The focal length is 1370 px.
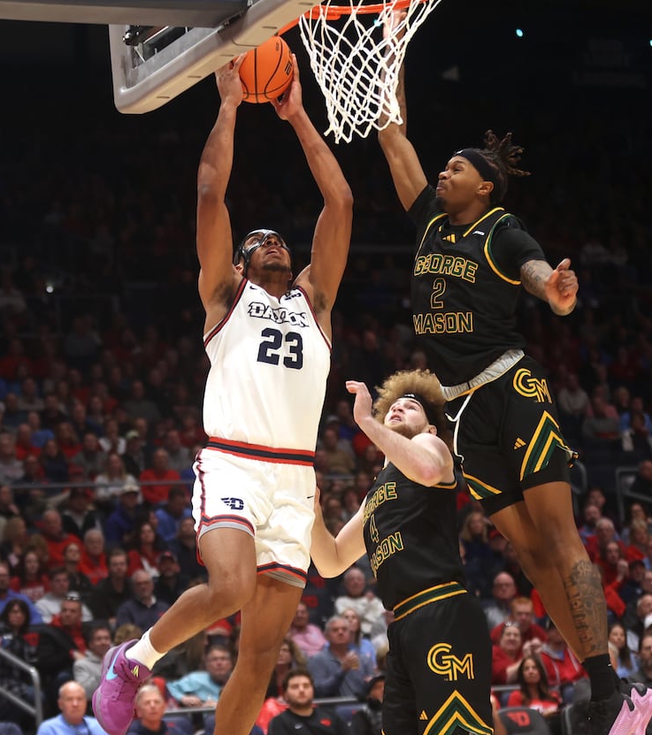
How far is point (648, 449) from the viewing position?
1699 cm

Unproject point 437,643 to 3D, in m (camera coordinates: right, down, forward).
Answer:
(0.47, 1.16, 5.75)

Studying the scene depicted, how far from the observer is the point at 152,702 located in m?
10.1

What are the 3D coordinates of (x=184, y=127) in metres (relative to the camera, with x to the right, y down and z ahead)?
(-2.19, -3.70, 21.21)

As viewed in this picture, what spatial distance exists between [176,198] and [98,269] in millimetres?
2226

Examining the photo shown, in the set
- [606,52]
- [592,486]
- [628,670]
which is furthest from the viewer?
[606,52]

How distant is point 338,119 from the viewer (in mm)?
6857

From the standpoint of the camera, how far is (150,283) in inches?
714

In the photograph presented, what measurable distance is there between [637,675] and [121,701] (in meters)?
7.63

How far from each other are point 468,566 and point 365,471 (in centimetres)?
177

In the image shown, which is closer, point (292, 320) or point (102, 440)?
point (292, 320)

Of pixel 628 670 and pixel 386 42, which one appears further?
pixel 628 670

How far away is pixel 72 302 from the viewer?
17.2 meters

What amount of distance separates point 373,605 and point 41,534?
3106mm

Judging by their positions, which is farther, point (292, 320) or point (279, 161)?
point (279, 161)

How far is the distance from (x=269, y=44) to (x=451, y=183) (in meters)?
1.00

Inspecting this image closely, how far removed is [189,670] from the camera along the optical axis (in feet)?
37.6

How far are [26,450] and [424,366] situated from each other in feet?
17.6

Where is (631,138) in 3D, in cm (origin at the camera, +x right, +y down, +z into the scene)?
(530, -398, 2379)

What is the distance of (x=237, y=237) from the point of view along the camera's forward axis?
19159 millimetres

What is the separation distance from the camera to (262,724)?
10.7 m

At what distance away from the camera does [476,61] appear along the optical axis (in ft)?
78.8

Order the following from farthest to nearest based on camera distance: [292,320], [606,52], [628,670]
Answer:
1. [606,52]
2. [628,670]
3. [292,320]
